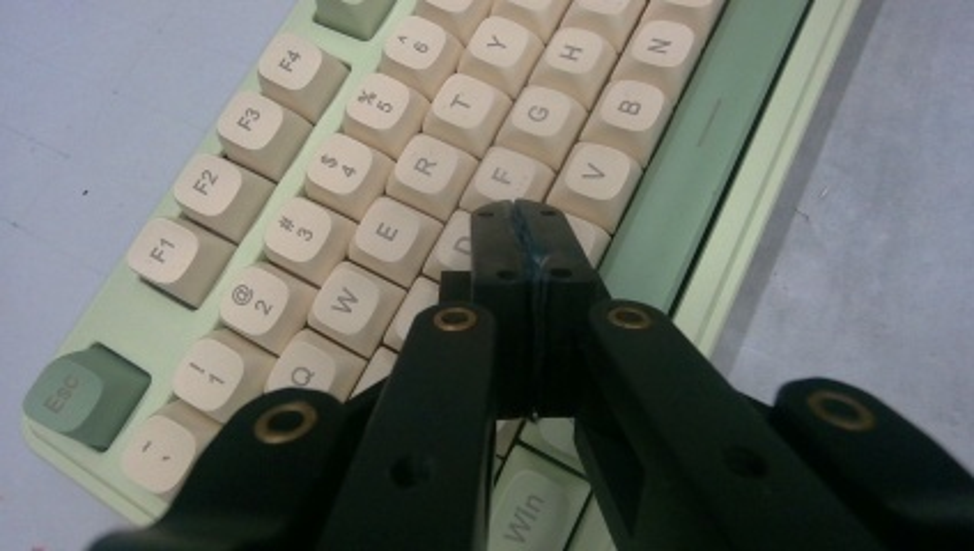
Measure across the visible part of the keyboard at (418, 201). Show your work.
True span ~ 19.2 cm
Edges: (95, 301), (824, 77)
Span in pixels = sqrt((824 - 95)**2 + (301 - 77)**2) = 763 px
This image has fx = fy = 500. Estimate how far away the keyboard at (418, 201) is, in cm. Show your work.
Depth = focal length * true span / span in pixels = 500 * 19.2 / 763 = 12.6 cm
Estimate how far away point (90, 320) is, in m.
0.125
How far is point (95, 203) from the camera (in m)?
0.176
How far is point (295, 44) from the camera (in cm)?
12.9
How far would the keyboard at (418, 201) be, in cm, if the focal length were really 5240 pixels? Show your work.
Depth = focal length * true span / span in pixels = 5240 * 19.2 / 763 = 131.9 cm
